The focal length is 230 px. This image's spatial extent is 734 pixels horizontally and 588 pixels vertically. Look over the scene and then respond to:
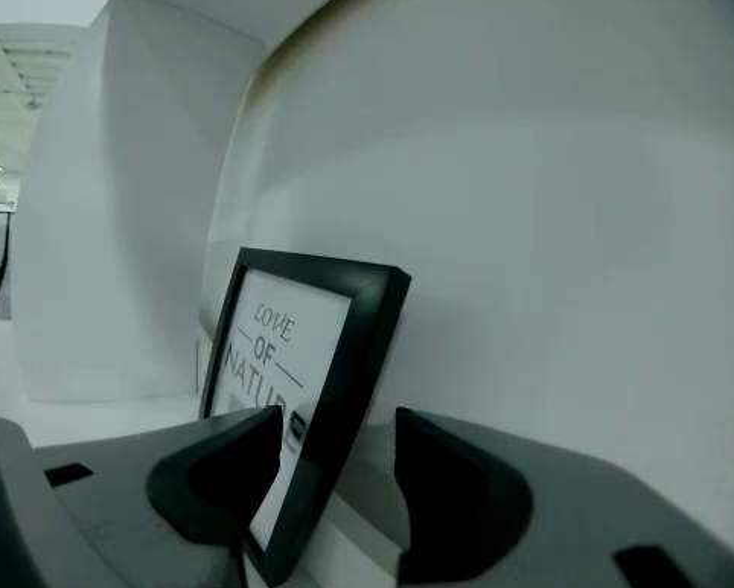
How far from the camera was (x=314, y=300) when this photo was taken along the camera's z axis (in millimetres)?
110

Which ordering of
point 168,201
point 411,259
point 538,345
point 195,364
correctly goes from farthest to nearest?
point 195,364, point 168,201, point 411,259, point 538,345

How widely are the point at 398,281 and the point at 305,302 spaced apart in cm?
5.0

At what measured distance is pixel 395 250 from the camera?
0.122 meters

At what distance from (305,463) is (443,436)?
77 mm

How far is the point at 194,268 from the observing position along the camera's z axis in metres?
0.215

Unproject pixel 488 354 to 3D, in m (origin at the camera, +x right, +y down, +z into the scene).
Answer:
(0.050, 0.024, 0.089)

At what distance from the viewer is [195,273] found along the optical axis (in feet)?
0.713

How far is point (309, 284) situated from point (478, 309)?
0.257ft

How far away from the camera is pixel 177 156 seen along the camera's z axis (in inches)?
6.38

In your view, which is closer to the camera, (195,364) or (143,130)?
(143,130)

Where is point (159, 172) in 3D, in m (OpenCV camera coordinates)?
(-0.201, -0.121, 0.157)

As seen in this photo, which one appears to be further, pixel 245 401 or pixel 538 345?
pixel 245 401

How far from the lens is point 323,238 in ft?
0.527

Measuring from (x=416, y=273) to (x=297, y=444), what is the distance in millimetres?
104

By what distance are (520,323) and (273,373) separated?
12.4 centimetres

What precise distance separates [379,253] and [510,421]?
0.330ft

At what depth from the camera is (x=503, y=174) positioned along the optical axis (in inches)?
3.47

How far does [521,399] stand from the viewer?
0.257 feet

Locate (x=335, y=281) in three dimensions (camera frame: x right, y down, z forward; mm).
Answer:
(-14, -6, 107)

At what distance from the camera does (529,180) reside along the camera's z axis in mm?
82

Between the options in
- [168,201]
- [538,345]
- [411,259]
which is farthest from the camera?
[168,201]

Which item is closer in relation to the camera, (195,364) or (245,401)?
(245,401)
